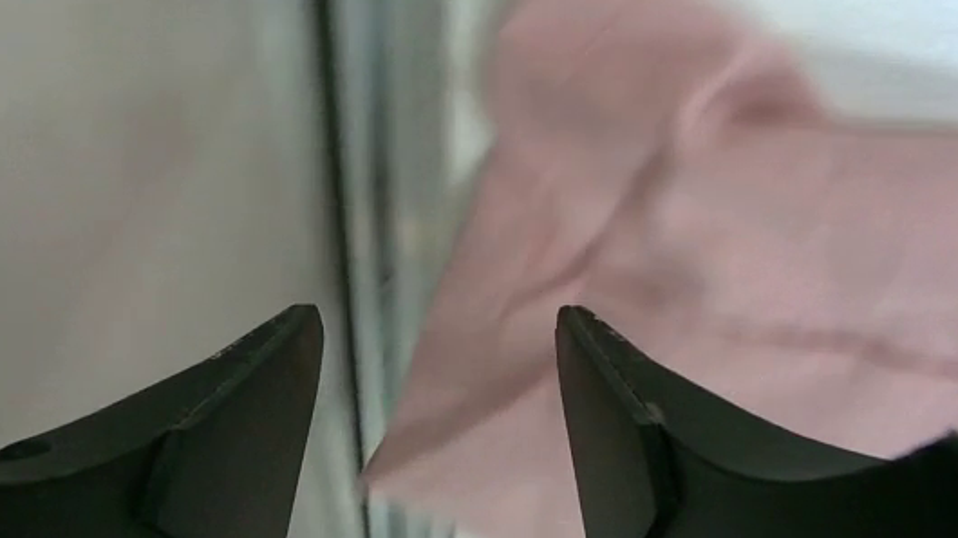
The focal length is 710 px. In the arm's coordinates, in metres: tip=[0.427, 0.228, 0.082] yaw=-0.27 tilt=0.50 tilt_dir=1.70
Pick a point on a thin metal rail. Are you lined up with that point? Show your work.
Thin metal rail: pixel (380, 163)
Where the gripper would land: (492, 198)
Gap right in the image ≈ -0.043 m
Gap up in the image ≈ 0.002 m
Image right, in the arm's axes = (cos(yaw), sin(yaw)) = (cos(-0.27), sin(-0.27)) = (0.964, -0.267)
Image up, in the arm's axes = (-sin(yaw), cos(yaw)) = (0.267, 0.964)
Move = gap right × image right + gap up × image up = -0.043 × (0.964, -0.267) + 0.002 × (0.267, 0.964) = (-0.041, 0.013) m
Target = tip + move = (0.427, 0.228) + (-0.041, 0.013) = (0.386, 0.241) m
Distance to move = √((-0.041)² + 0.013²) = 0.043 m
Lined up (within 0.02 m)? 0.043 ≥ 0.02, so no
